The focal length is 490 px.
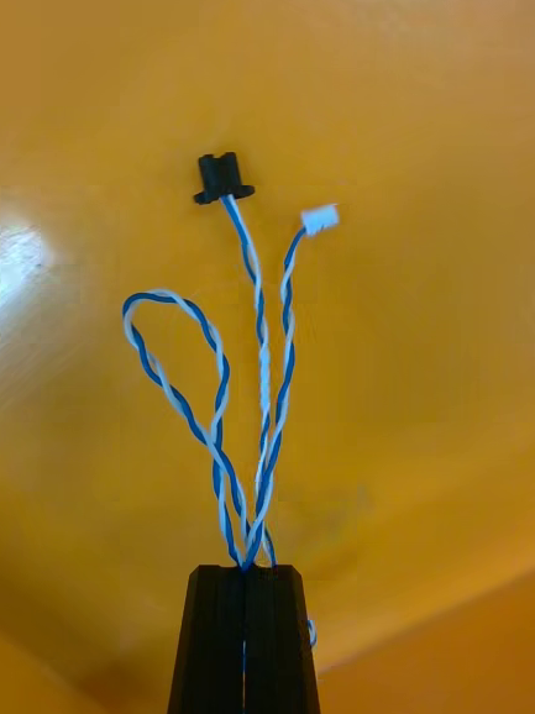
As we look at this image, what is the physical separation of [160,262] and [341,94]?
6.0 cm

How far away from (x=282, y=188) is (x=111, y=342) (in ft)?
0.207

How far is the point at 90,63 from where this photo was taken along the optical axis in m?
0.107

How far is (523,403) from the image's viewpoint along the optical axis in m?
0.148

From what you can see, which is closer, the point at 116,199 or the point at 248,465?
the point at 116,199

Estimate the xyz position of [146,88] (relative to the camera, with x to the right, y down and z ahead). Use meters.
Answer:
(-0.028, -0.063, 0.110)

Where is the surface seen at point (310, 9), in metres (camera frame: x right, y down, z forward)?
(0.010, -0.077, 0.104)

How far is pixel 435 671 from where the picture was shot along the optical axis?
173mm

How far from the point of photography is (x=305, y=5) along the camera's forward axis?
0.104 m

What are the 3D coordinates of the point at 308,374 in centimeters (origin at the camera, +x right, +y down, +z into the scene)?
(1.2, 0.5, 14.2)

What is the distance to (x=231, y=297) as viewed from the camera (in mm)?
132

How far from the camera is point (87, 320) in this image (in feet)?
0.439

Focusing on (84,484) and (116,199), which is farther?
(84,484)

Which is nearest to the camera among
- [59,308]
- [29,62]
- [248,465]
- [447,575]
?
[29,62]

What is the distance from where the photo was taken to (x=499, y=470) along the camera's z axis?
0.158 meters

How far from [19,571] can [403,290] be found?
0.164 metres

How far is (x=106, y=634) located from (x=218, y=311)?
0.463ft

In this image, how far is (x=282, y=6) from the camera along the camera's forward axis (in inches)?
4.10

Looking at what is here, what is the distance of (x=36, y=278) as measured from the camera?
0.421ft

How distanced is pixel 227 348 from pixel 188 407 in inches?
0.89

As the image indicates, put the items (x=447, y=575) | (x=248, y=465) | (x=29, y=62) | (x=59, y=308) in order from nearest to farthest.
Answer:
1. (x=29, y=62)
2. (x=59, y=308)
3. (x=248, y=465)
4. (x=447, y=575)

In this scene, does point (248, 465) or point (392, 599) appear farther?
point (392, 599)

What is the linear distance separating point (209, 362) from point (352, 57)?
8.4 centimetres
